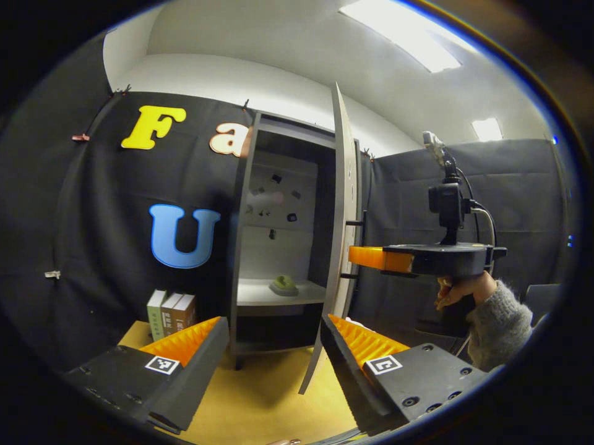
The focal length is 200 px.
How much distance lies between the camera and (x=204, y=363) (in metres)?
0.074

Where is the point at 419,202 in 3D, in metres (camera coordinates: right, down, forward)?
(0.896, -0.166, 1.241)

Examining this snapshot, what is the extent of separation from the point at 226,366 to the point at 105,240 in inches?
30.12

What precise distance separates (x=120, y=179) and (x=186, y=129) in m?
0.437

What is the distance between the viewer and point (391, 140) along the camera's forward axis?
1.989 m

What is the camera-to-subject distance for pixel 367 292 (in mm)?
1372

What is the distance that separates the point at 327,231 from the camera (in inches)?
31.53

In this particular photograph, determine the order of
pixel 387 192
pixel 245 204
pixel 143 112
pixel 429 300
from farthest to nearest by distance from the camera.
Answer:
pixel 387 192 > pixel 429 300 > pixel 143 112 > pixel 245 204

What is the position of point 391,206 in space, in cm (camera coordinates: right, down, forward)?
(74.2, -14.4, 141.2)

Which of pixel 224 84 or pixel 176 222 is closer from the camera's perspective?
pixel 176 222

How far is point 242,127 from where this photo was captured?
0.986 m

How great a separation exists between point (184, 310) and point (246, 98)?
139.0cm

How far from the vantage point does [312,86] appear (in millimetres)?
1376

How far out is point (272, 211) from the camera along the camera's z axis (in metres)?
0.842

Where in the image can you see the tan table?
[263, 401]

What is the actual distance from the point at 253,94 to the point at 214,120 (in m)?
0.468

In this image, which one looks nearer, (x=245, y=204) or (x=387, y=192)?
(x=245, y=204)

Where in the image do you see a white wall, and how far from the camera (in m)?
[250, 80], 1.100 m

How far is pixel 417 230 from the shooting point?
1.214m
